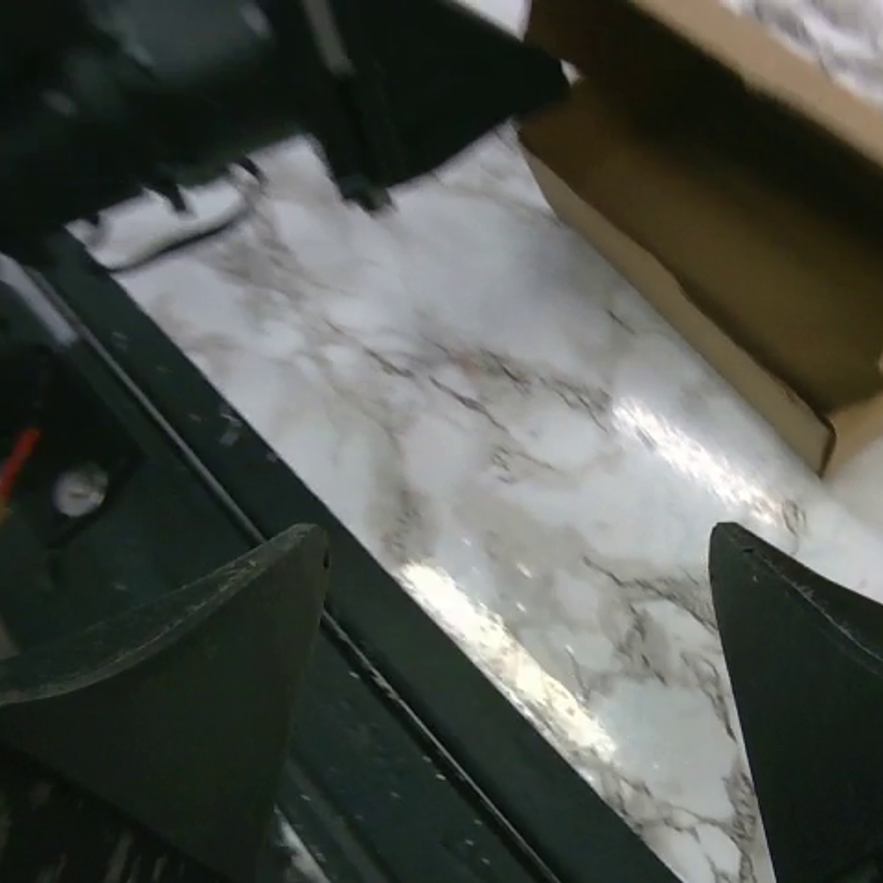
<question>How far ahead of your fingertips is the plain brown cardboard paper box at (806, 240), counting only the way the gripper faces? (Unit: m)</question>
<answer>0.173</answer>
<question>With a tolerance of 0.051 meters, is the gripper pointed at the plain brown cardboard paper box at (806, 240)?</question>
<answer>no</answer>
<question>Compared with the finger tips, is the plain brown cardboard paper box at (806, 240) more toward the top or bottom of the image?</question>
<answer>top</answer>
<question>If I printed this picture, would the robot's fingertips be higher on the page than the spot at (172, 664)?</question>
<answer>yes</answer>
